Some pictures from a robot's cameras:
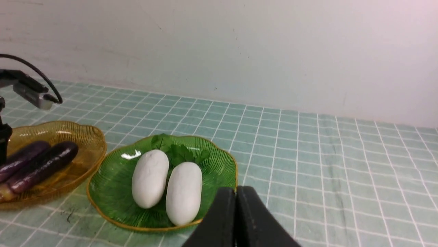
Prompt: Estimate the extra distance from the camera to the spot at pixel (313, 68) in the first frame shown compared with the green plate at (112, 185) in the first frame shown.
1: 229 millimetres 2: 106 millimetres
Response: 1

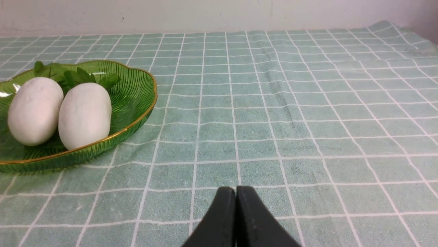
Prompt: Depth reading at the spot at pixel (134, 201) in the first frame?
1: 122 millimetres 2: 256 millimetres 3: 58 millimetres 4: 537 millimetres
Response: 4

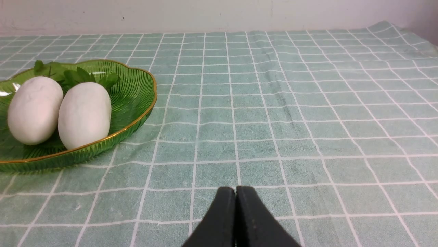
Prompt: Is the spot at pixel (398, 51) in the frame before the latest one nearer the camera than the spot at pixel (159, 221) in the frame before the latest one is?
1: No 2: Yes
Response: 1

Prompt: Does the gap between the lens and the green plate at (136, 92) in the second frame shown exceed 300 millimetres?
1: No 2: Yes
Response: 2

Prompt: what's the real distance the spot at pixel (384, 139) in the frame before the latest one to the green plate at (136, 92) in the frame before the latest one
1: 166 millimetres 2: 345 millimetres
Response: 2

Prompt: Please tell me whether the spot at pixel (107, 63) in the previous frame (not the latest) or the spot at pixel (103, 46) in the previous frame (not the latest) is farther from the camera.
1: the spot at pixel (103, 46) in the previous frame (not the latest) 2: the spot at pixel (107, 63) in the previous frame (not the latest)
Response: 1

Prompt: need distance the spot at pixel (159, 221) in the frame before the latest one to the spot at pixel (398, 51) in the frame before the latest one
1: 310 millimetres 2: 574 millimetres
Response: 2

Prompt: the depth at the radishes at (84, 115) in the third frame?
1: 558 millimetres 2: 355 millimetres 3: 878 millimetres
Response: 2

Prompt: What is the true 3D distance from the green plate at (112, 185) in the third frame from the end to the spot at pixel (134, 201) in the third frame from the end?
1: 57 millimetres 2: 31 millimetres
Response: 1

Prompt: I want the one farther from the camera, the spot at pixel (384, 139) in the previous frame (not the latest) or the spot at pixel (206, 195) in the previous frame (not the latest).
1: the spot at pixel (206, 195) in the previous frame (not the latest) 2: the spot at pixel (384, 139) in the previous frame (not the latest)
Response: 2

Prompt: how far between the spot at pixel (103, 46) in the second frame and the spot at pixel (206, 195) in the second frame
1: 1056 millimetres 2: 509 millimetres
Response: 2

